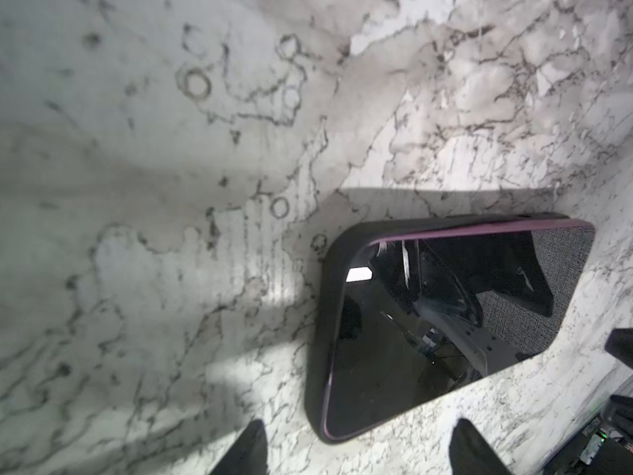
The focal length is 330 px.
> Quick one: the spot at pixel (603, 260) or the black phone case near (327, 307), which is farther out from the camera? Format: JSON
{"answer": "spot at pixel (603, 260)"}
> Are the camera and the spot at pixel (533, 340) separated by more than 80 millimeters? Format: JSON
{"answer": true}
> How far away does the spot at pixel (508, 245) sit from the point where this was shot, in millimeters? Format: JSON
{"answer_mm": 117}
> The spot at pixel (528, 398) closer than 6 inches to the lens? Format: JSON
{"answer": false}
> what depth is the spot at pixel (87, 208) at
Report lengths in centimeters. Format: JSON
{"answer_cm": 7}
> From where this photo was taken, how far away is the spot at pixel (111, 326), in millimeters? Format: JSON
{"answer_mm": 77}
